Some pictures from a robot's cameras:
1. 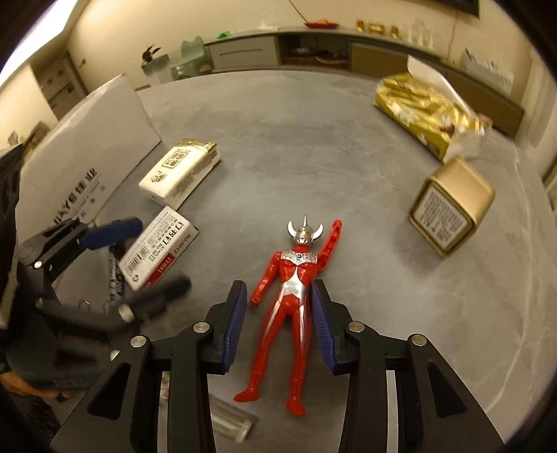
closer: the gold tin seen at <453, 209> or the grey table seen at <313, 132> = gold tin
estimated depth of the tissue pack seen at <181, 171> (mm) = 170
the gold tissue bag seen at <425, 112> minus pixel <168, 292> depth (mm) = 54
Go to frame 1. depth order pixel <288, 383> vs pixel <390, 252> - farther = pixel <390, 252>
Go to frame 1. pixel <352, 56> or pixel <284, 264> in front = pixel <284, 264>
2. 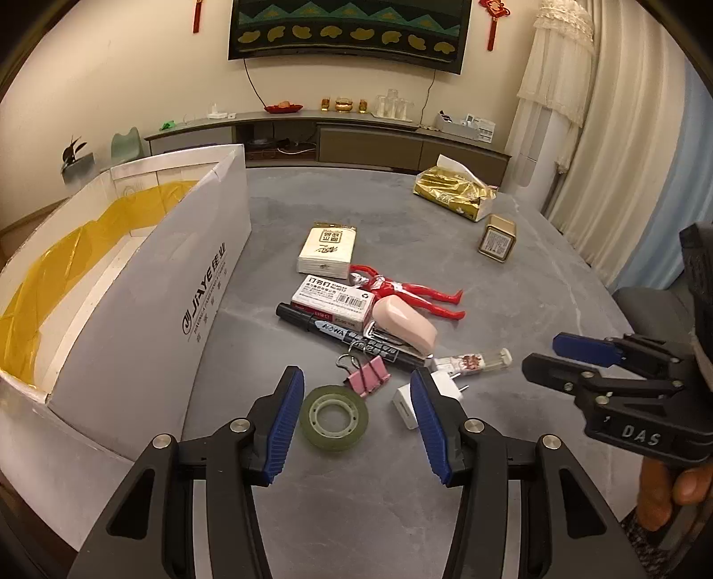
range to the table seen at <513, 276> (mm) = 330
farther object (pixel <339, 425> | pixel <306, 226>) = pixel <306, 226>
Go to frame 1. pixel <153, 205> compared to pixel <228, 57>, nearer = pixel <153, 205>
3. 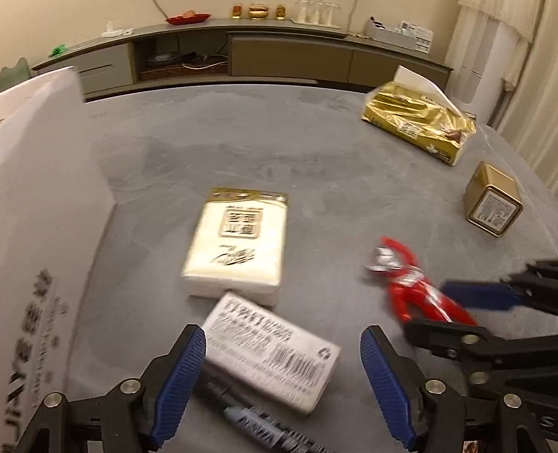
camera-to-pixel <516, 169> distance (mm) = 343
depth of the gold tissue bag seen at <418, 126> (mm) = 303
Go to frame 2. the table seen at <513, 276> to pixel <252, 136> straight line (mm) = 1803
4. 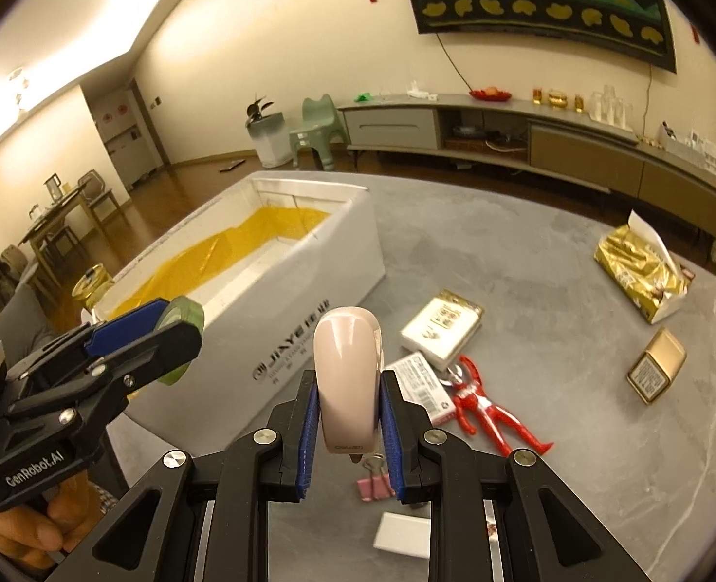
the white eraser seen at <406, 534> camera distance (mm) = 153
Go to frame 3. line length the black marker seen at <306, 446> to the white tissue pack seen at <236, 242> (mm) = 112
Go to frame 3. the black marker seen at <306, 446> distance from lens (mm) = 98
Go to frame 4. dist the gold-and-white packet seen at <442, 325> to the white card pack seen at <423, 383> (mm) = 59
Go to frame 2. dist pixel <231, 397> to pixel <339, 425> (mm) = 84
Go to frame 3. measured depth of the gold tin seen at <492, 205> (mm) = 208
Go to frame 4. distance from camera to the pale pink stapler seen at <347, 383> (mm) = 104
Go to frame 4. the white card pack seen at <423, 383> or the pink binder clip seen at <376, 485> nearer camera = pink binder clip
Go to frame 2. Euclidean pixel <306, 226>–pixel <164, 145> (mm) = 1609
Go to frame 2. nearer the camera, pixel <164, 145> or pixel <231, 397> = pixel <231, 397>
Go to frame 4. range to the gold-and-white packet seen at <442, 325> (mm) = 273
